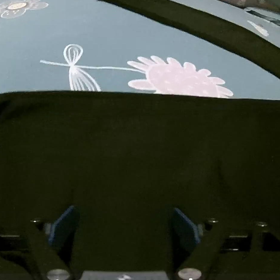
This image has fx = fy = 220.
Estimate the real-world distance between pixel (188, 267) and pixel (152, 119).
Approx. 6.4 in
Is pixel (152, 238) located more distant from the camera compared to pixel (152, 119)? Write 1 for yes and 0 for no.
0
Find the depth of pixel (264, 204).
Approx. 6.9 in
